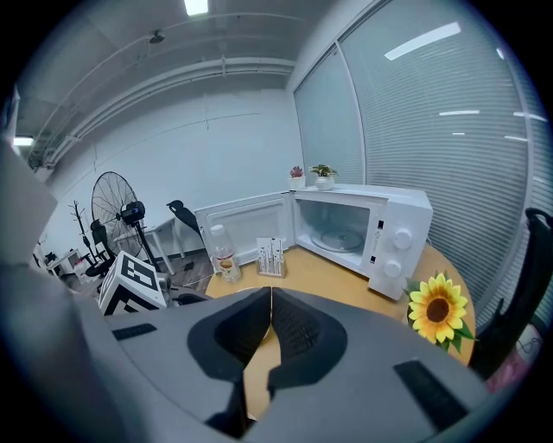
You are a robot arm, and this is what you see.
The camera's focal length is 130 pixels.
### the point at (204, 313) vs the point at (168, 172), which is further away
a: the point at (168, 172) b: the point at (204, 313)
a

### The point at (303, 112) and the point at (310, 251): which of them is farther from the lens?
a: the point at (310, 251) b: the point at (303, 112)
b

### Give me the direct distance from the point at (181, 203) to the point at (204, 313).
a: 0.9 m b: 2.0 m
b

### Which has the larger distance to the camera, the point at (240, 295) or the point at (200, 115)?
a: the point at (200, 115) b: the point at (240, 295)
a

